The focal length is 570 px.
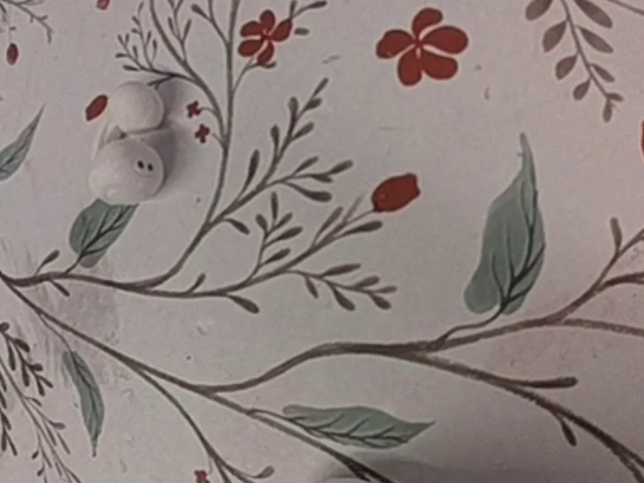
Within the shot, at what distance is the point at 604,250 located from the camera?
0.090 metres

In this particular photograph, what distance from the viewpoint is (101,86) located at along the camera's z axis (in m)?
0.138

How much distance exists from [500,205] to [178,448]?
87 mm

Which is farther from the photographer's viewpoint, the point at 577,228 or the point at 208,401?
the point at 208,401

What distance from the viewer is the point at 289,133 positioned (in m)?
0.115

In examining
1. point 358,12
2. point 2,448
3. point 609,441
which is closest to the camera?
point 609,441

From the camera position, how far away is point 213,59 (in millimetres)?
124

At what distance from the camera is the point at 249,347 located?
0.379 feet

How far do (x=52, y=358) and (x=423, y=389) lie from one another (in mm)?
97

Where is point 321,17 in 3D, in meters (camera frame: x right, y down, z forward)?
(-0.001, -0.047, 0.114)

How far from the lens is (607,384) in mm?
88

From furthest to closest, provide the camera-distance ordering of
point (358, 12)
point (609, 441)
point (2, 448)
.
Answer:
point (2, 448) → point (358, 12) → point (609, 441)

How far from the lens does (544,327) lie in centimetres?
9.3

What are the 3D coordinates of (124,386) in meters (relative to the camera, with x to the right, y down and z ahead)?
(-0.047, 0.034, 0.128)

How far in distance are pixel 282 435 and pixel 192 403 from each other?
0.023 meters

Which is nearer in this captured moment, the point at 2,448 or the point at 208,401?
the point at 208,401

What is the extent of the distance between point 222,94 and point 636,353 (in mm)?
98

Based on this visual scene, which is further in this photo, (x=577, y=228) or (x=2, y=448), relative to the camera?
(x=2, y=448)

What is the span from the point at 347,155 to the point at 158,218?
1.84 inches

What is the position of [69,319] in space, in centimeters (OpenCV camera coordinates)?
(-6.5, 2.0, 13.7)

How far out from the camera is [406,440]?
0.333 ft

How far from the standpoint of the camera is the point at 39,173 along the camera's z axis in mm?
145

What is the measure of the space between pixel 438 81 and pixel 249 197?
0.045 m
